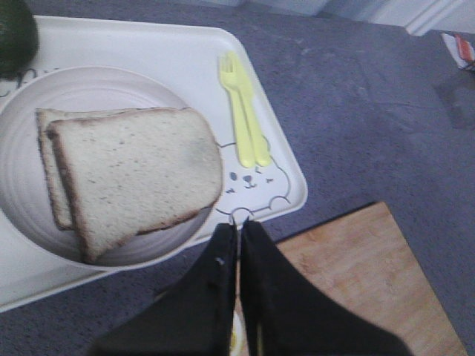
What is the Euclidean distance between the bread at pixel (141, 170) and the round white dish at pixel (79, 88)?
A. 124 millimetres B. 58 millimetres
A. 124 millimetres
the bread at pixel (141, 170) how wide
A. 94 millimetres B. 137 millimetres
B. 137 millimetres
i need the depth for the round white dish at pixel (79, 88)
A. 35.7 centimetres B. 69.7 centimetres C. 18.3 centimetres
A. 35.7 centimetres
